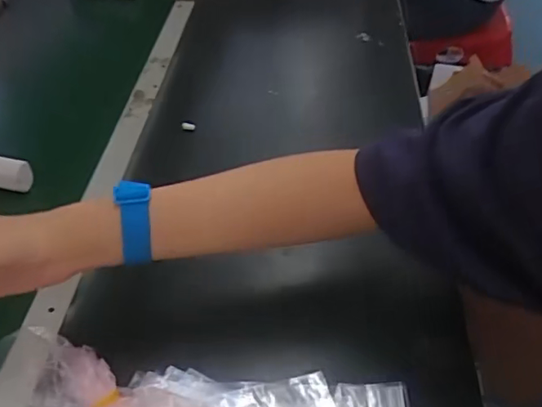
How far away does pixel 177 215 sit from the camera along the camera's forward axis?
380 mm

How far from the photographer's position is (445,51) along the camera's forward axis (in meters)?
1.23

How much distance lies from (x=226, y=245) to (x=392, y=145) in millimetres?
134

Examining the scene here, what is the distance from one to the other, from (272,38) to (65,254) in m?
0.66

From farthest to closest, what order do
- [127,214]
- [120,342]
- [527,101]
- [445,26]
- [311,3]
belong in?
[445,26], [311,3], [120,342], [127,214], [527,101]

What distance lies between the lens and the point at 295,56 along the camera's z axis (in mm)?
998

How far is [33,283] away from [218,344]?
16.4cm

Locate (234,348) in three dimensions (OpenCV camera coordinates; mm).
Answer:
(-31, 122, 453)

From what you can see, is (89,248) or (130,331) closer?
(89,248)

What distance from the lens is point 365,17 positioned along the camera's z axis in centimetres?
101.1

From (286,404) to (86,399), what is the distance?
0.13 m

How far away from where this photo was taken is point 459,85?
36.98 inches

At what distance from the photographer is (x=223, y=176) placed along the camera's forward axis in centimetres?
38.4

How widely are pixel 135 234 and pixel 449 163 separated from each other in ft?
0.68

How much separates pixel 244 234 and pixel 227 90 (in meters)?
0.63

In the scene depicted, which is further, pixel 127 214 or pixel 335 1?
pixel 335 1

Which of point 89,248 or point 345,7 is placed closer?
point 89,248

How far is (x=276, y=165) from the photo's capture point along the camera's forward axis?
1.274 feet

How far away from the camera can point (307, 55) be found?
101.2 cm

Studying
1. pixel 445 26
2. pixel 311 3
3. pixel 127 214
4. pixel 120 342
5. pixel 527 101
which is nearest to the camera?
pixel 527 101

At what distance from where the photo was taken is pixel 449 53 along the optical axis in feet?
4.06

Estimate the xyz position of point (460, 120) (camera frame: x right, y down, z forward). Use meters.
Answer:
(0.112, -0.049, 0.335)

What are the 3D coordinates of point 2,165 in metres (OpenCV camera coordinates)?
(-0.259, -0.037, 0.501)
